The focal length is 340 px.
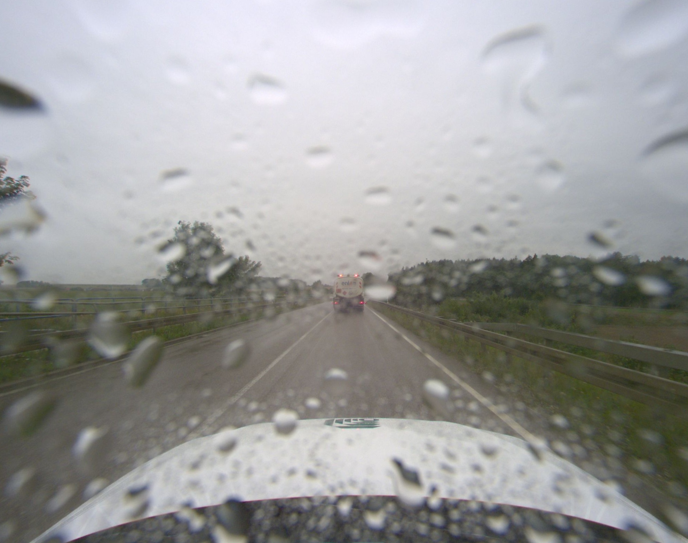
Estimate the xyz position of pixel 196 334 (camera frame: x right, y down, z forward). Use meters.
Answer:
(-5.38, 2.29, 12.32)

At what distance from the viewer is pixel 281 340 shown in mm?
10936

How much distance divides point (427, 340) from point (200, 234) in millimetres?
23495

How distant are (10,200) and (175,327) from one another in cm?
702

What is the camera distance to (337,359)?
7543 millimetres

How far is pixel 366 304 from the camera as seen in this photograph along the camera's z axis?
86.6 ft

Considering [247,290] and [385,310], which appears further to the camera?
[247,290]

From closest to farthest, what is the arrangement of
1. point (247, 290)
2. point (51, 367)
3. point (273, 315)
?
point (51, 367), point (273, 315), point (247, 290)

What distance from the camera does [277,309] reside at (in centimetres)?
2874

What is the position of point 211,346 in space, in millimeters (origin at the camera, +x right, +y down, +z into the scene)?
(-3832, 2167, 9722)

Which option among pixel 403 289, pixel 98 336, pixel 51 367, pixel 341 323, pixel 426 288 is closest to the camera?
pixel 51 367

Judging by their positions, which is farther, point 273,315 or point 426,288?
point 426,288

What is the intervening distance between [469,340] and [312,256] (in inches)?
733

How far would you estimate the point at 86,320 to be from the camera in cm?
1276

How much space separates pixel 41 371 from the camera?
628 cm

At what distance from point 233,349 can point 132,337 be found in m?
3.55

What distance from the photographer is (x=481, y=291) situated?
77.0 feet

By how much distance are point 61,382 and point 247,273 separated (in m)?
33.1

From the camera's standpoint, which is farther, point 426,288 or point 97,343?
point 426,288

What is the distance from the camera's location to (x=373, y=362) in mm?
7219

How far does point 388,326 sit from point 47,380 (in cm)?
1136

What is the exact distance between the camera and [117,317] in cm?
1436

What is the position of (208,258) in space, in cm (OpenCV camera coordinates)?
(-1075, -101, 2715)
